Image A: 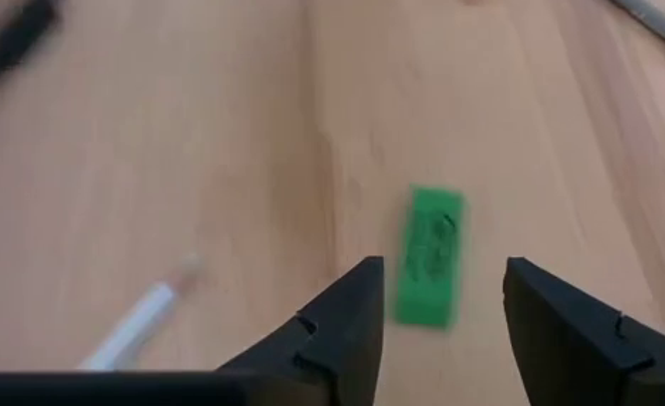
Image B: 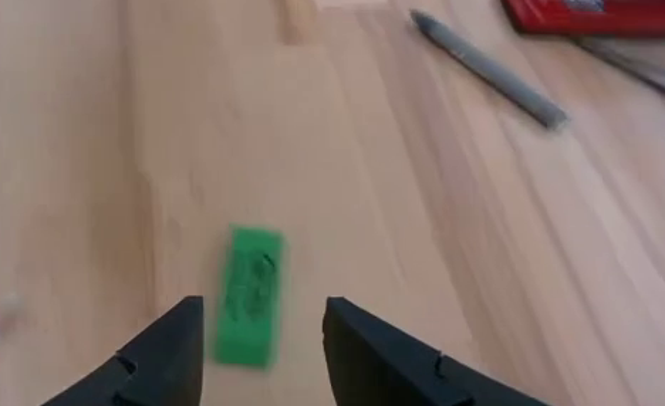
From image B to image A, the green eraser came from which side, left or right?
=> Left.
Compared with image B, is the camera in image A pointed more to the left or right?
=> Left.
